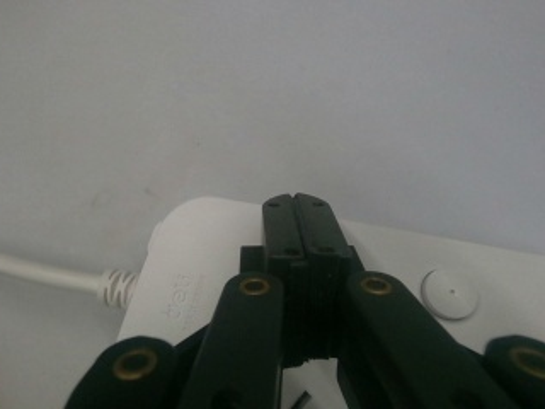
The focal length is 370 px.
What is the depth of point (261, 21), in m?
0.196
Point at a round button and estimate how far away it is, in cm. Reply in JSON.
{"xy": [450, 295], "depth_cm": 10.2}
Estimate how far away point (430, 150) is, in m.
0.157
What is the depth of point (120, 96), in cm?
18.0
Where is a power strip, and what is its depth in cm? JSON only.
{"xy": [191, 263], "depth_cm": 11.2}
